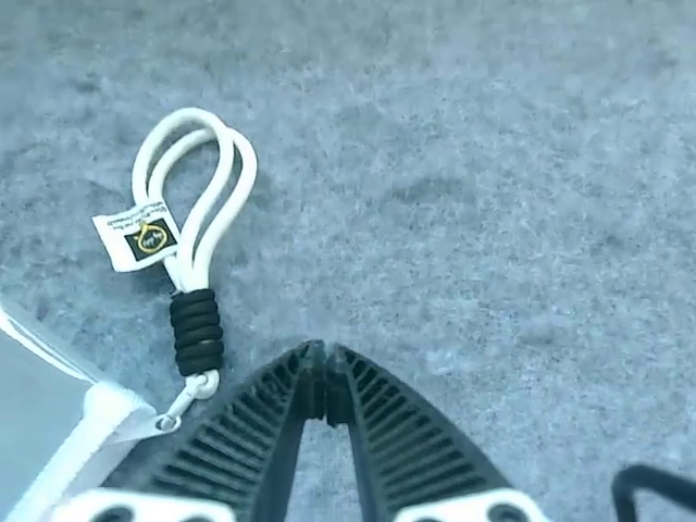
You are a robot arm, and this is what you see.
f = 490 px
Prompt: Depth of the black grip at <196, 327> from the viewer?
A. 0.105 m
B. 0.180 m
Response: B.

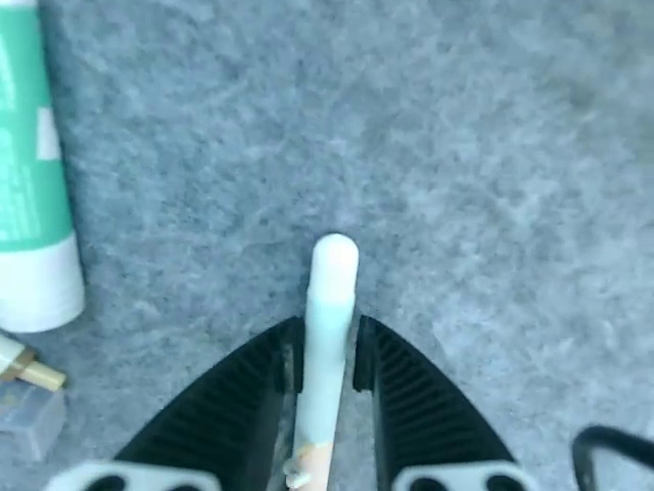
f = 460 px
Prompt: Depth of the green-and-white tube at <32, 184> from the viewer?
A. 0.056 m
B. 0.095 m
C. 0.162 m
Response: B.

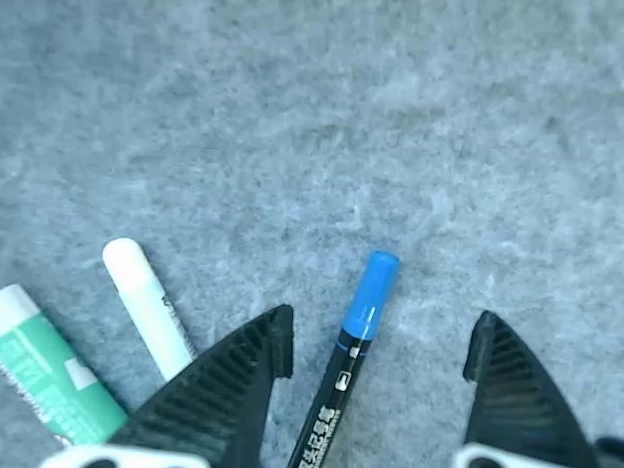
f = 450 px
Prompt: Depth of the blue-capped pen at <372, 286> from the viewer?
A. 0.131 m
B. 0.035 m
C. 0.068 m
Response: A.

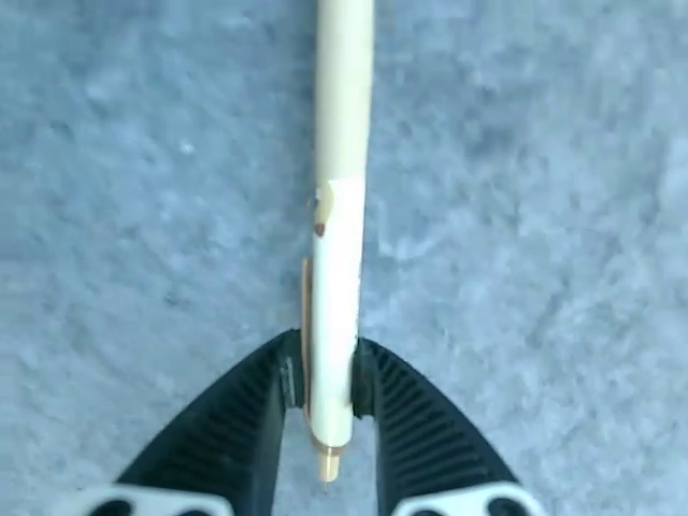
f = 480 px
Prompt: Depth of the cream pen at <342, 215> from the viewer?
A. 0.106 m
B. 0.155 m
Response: A.

